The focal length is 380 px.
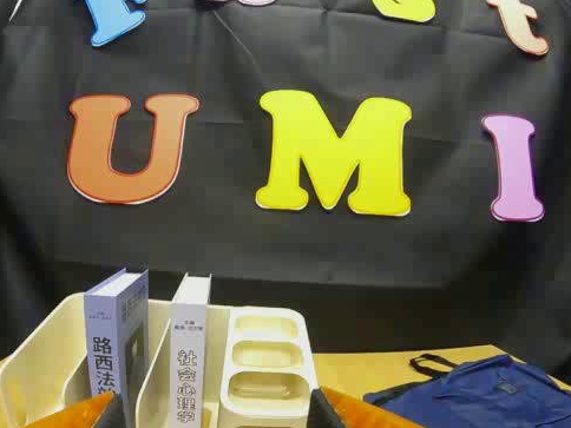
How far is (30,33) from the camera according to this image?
2.437 feet

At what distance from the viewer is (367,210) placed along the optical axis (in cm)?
82.8

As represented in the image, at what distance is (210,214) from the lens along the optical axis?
0.78 m

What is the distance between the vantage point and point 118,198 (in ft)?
2.46

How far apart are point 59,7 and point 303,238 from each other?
974 millimetres

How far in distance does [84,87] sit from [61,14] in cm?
31.3

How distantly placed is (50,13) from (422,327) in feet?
4.44

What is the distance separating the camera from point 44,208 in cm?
71.2

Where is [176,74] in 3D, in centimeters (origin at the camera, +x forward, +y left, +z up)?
(80.4, 24.2, 37.5)

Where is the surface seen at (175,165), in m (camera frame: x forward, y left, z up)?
(0.780, 0.234, 0.121)

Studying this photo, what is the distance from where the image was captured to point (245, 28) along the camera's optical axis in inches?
32.77

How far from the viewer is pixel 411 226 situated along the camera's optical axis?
33.47 inches

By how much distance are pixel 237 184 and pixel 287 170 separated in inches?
4.45

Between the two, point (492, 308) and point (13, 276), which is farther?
point (492, 308)

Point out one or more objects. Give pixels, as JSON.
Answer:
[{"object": "bluish-grey book", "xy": [116, 346]}, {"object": "cream bookshelf", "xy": [254, 381]}, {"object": "white book", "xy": [188, 375]}, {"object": "navy schoolbag", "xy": [490, 405]}]

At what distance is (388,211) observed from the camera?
834 millimetres

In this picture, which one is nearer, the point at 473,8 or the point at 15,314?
the point at 15,314
